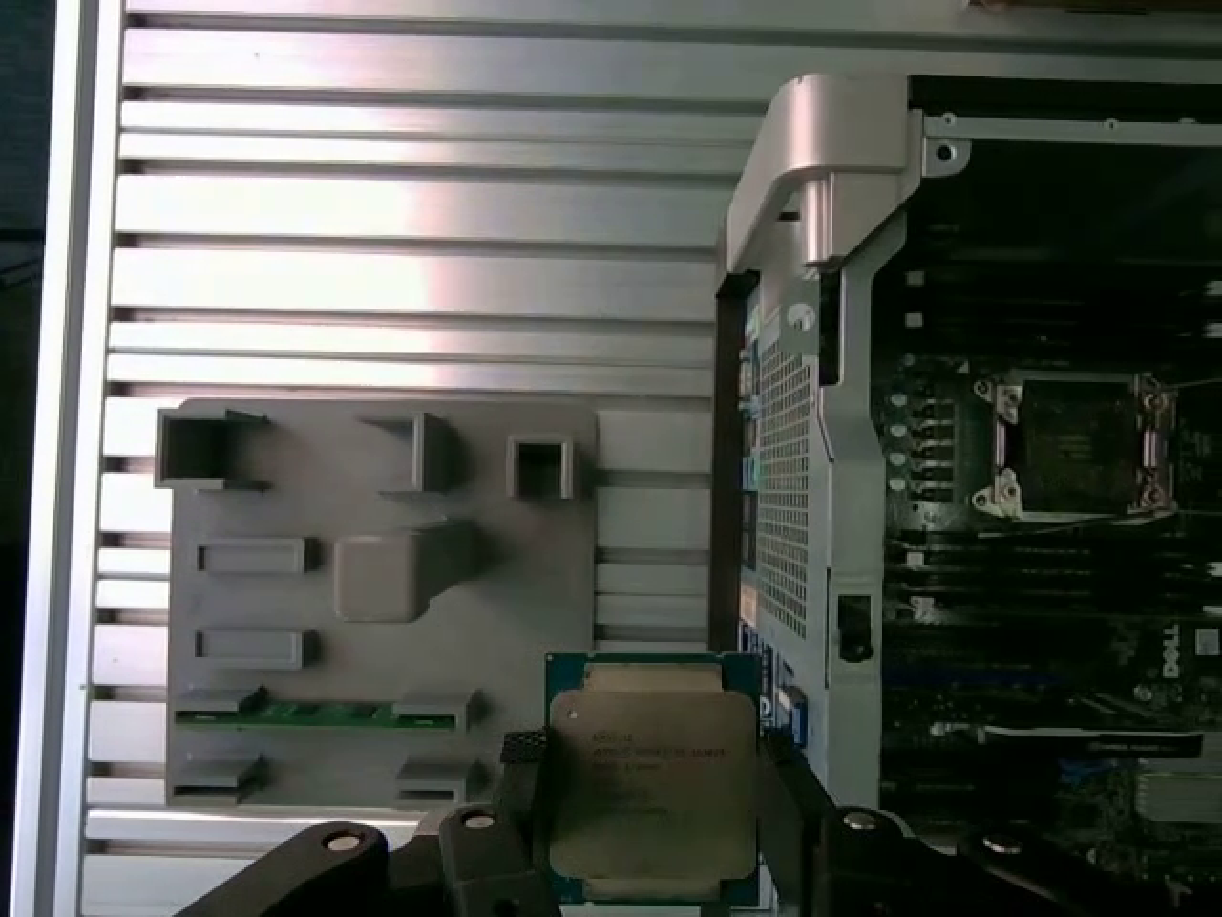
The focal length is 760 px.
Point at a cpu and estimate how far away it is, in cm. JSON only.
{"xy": [650, 791], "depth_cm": 15.3}
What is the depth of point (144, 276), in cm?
40.1
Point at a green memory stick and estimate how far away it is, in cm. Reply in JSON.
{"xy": [289, 713], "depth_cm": 36.9}
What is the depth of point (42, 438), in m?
0.398
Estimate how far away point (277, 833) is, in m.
0.389
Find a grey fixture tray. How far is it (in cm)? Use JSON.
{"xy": [384, 595], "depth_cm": 24.9}
